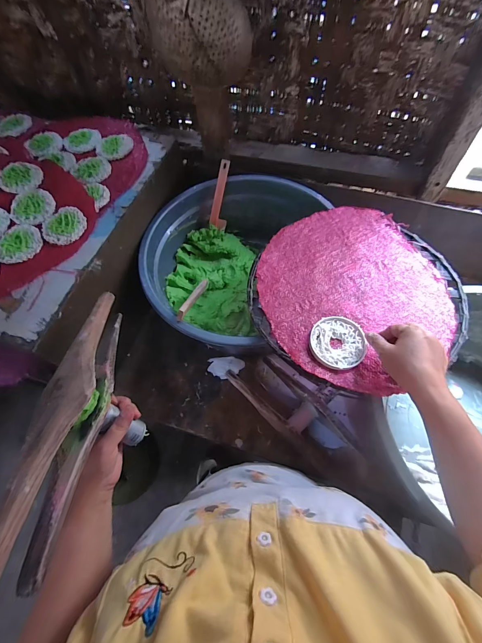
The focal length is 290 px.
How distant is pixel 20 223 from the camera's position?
1.678ft

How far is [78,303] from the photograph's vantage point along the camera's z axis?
45.7cm

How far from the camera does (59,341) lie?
0.432 metres

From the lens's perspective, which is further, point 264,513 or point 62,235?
point 62,235

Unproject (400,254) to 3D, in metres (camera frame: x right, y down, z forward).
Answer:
(0.297, -0.125, 0.531)

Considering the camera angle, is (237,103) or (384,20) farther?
(237,103)

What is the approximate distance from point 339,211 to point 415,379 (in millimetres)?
376

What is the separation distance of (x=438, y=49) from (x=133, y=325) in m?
0.807

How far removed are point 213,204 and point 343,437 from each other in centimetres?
56.0

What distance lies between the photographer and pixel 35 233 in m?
0.502

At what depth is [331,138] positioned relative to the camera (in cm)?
72.1

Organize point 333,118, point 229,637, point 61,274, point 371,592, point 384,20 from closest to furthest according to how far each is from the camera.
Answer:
point 229,637 < point 371,592 < point 61,274 < point 384,20 < point 333,118

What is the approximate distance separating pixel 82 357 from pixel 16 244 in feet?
0.994

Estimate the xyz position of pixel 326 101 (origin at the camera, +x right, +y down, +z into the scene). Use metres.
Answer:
(0.198, -0.510, 0.661)

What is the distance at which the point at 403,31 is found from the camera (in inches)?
20.55

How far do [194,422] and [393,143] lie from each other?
0.785 metres

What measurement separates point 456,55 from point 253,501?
2.635 ft

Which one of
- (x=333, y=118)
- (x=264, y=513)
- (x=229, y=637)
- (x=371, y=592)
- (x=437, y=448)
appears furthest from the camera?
(x=333, y=118)

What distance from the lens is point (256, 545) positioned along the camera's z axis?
0.791 ft

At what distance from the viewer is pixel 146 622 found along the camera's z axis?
0.200m

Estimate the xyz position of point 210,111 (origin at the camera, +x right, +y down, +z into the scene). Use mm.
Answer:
(-65, -448, 607)

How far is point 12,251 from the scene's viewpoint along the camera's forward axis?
48.1 cm
